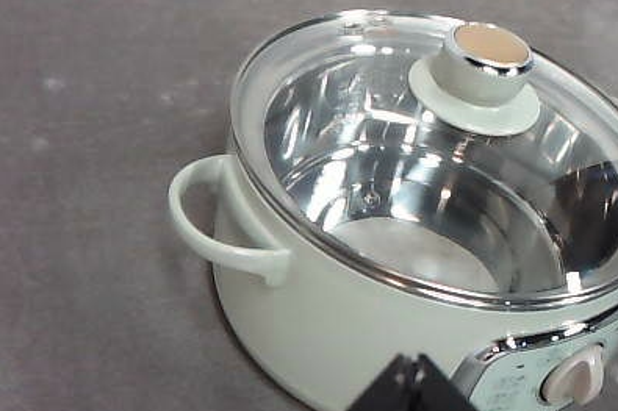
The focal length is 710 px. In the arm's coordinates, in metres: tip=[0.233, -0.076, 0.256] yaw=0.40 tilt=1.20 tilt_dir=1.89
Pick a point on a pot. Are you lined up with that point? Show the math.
Pot: pixel (370, 313)
Going straight down, the gripper lands: below the image
Offset right in the image ~ 0.010 m
Offset up in the image ~ 0.128 m
Image right, in the arm's axes = (cos(yaw), sin(yaw)) = (cos(0.40), sin(0.40)) = (0.921, 0.389)
Image up, in the arm's axes = (-sin(yaw), cos(yaw)) = (-0.389, 0.921)
Move = offset right * image right + offset up * image up = 0.010 * (0.921, 0.389) + 0.128 * (-0.389, 0.921) = (-0.041, 0.122) m
New position = tip + move = (0.233, -0.076) + (-0.041, 0.122) = (0.192, 0.046) m
Length of the move = sqrt((-0.041)**2 + 0.122**2) = 0.129 m
Lined up (within 0.02 m)? 0.129 >= 0.02, so no
